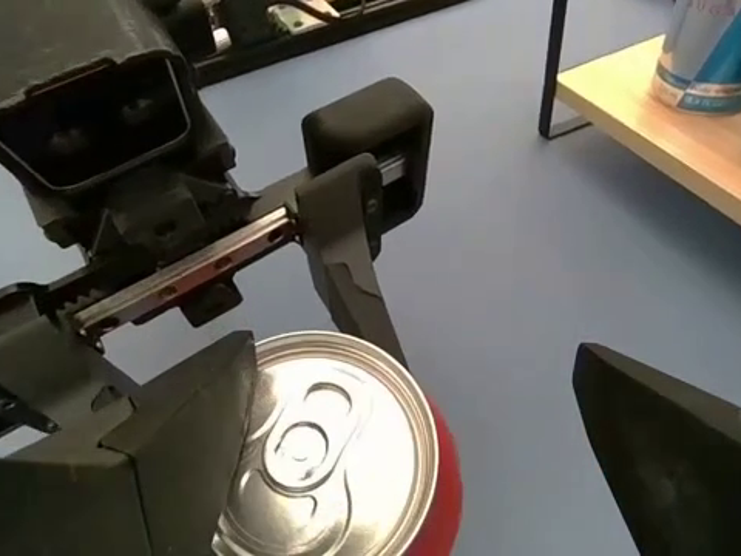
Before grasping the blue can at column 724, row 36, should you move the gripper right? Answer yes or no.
Yes.
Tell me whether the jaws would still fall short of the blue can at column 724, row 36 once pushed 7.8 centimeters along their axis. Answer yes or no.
Yes.
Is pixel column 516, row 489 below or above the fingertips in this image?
Below.
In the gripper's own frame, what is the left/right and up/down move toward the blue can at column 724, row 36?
Right: 16.1 centimeters; up: 8.3 centimeters.
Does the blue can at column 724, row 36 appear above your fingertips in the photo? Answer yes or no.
Yes.
